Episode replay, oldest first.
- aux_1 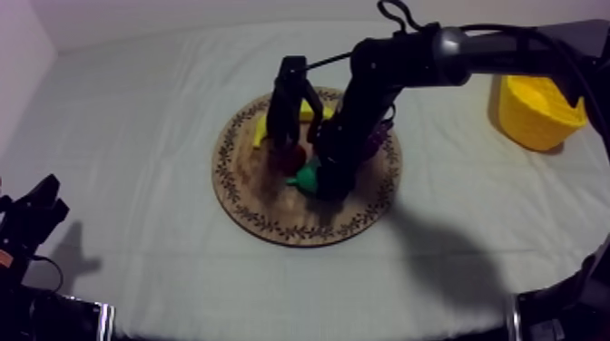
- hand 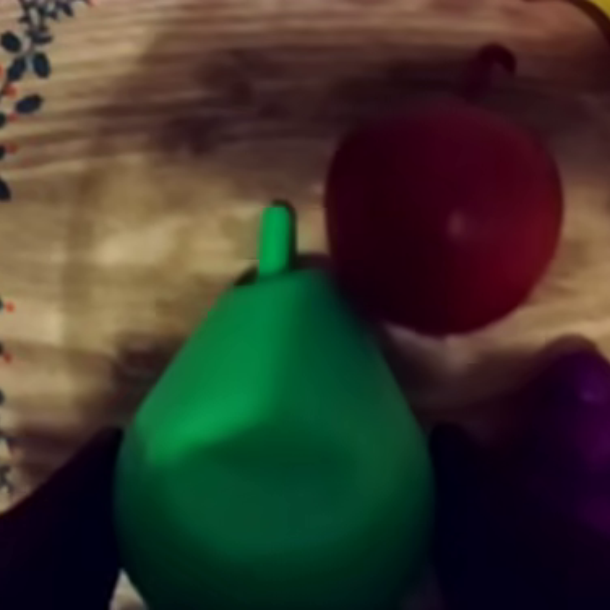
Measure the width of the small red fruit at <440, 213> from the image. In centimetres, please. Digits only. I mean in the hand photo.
4.6

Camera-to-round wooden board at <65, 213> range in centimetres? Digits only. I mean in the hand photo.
14.3

